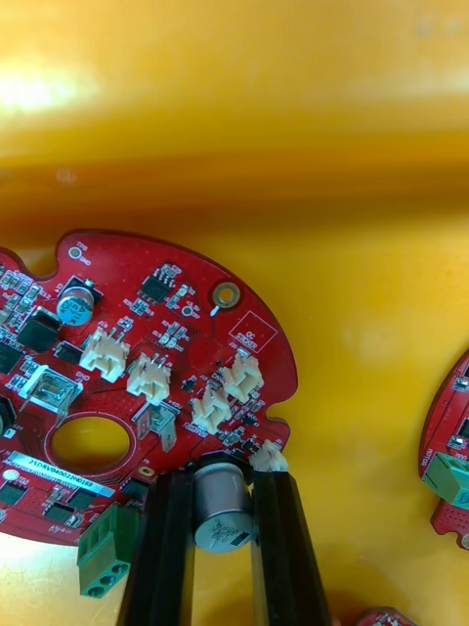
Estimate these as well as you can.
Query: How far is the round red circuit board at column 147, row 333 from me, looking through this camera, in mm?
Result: 89 millimetres or so.
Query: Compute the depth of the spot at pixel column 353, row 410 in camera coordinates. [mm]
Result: It's roughly 113 millimetres from the lens.
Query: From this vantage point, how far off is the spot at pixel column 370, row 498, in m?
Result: 0.122 metres or so.
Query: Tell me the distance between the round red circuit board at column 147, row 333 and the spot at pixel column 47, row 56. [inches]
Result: Roughly 2.5 inches.
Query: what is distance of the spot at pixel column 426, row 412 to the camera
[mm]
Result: Looks like 117 millimetres.
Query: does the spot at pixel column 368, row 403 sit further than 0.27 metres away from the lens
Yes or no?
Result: no
